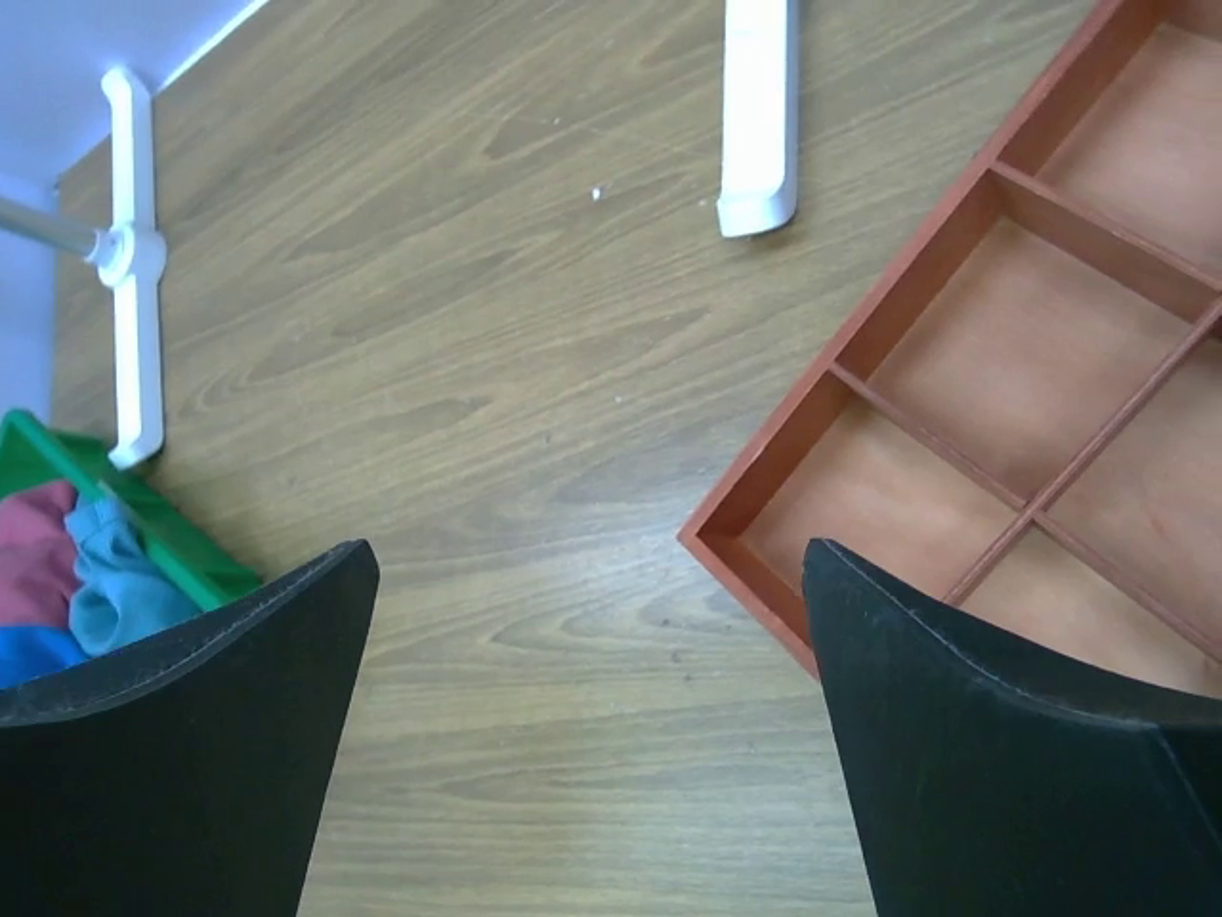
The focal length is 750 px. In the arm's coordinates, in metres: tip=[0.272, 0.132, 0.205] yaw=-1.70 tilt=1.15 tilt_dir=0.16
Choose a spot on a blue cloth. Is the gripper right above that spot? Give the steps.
Blue cloth: pixel (125, 602)
Going straight down, the gripper lands at: (851, 583)
Offset right in the image ≈ -0.403 m
Offset up in the image ≈ -0.004 m
Image right, in the arm's axes = (cos(yaw), sin(yaw)) = (cos(-1.70), sin(-1.70)) = (-0.129, -0.992)
Image up, in the arm's axes = (-sin(yaw), cos(yaw)) = (0.992, -0.129)
Move = offset right × image right + offset up × image up = -0.403 × (-0.129, -0.992) + (-0.004) × (0.992, -0.129) = (0.048, 0.400) m
Target = tip + move = (0.272, 0.132) + (0.048, 0.400) = (0.320, 0.532) m
Distance to move = √(0.048² + 0.400²) = 0.403 m
Lined up (within 0.02 m)? 0.403 ≥ 0.02, so no
